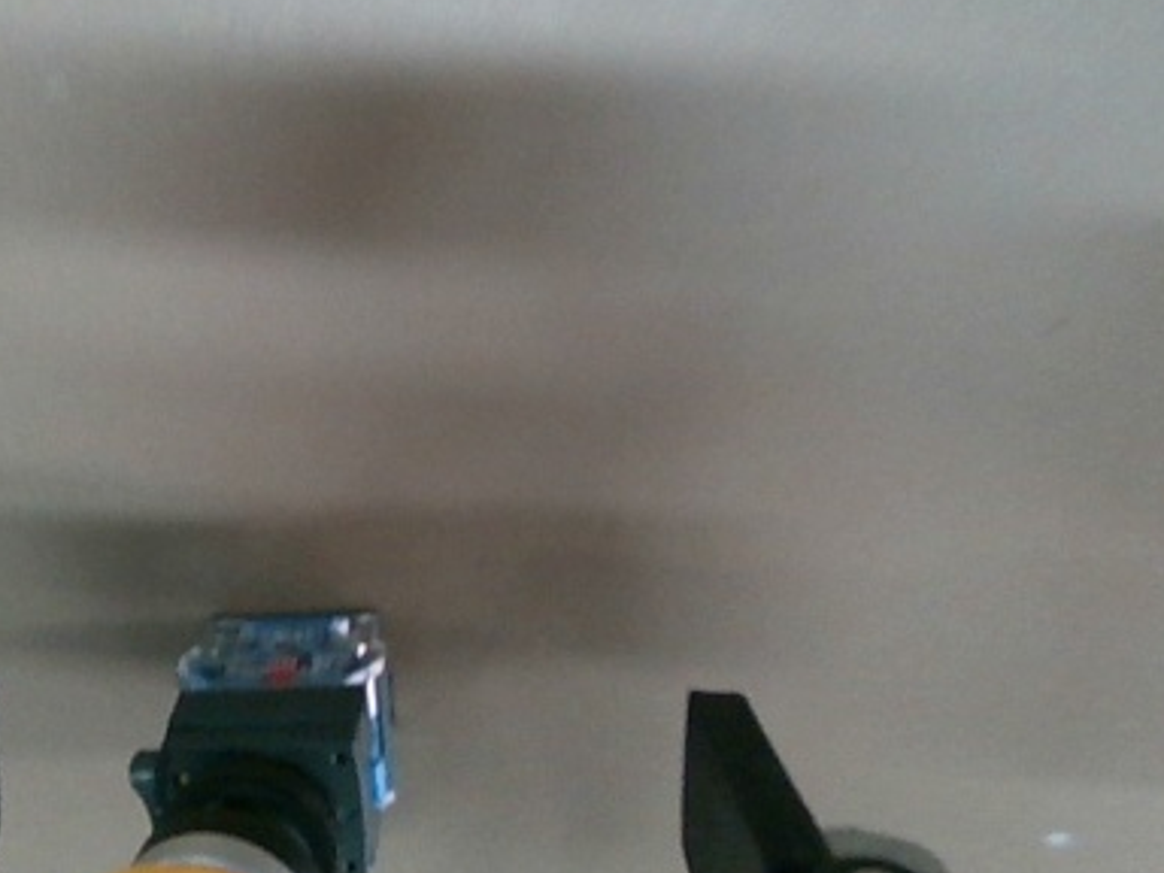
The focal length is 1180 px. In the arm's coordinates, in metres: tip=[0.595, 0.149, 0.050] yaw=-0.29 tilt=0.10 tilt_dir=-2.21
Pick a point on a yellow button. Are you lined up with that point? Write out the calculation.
Yellow button: at (250, 853)
Spot straight below the gripper: (377, 555)
Offset right in the image ≈ -0.014 m
Offset up in the image ≈ -0.013 m
Image right, in the arm's axes = (cos(yaw), sin(yaw)) = (cos(-0.29), sin(-0.29)) = (0.958, -0.286)
Image up, in the arm's axes = (-sin(yaw), cos(yaw)) = (0.286, 0.958)
Move = offset right · image right + offset up · image up = -0.014 · (0.958, -0.286) + (-0.013) · (0.286, 0.958) = (-0.017, -0.008) m
New position = tip + move = (0.595, 0.149) + (-0.017, -0.008) = (0.578, 0.141) m
Length of the move = √((-0.017)² + (-0.008)²) = 0.019 m
Lined up (within 0.02 m)? 0.019 < 0.02, so yes
